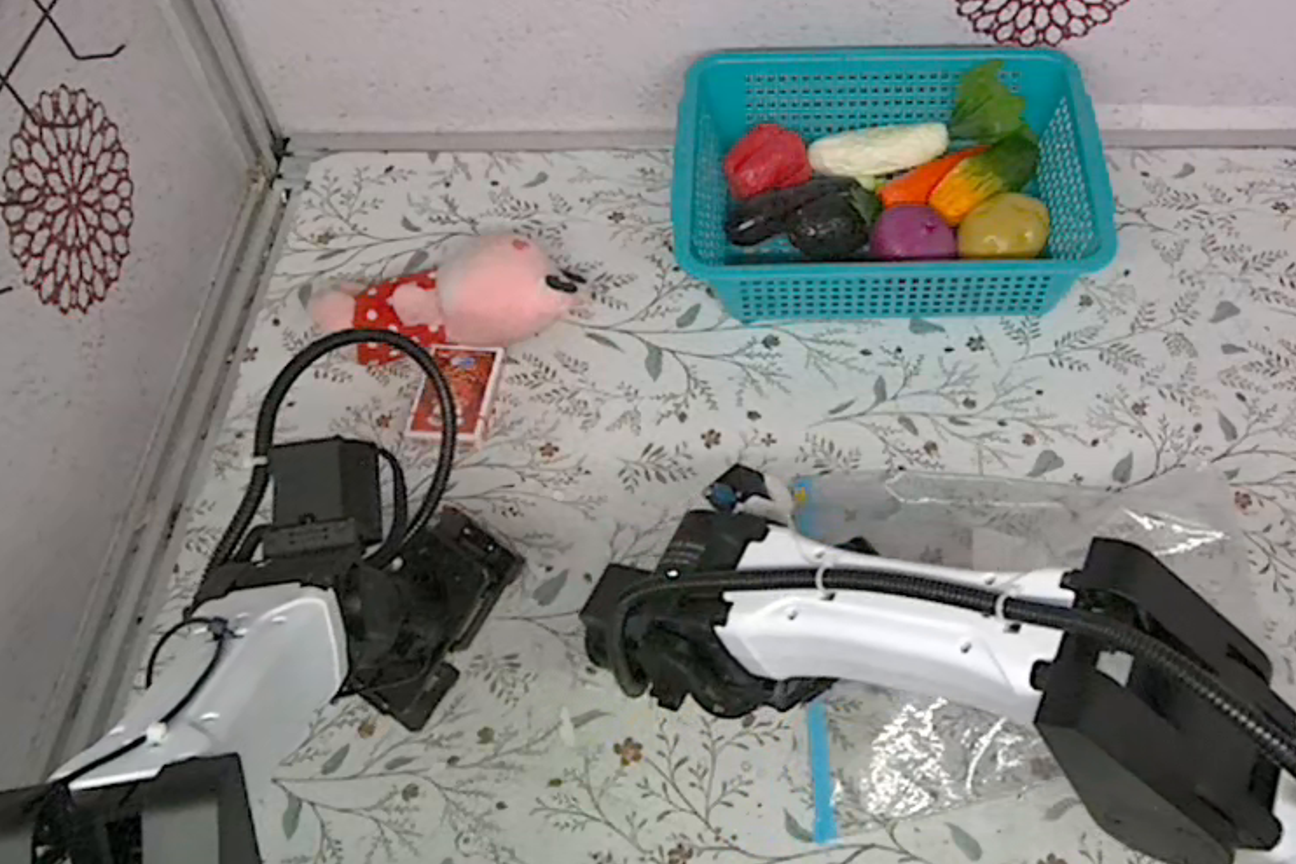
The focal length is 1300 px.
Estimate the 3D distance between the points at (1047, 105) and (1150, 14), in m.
0.13
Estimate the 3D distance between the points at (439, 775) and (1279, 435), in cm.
67.2
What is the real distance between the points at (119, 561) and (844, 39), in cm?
74.6
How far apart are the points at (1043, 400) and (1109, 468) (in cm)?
7.9
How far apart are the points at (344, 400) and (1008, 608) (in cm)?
67.2
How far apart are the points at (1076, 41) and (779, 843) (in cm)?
74.1
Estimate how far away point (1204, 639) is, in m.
0.58
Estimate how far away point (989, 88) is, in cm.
115.1
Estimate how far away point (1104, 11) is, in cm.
118.9
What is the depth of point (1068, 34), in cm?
120.7
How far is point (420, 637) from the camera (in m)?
0.78
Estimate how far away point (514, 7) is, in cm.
116.6
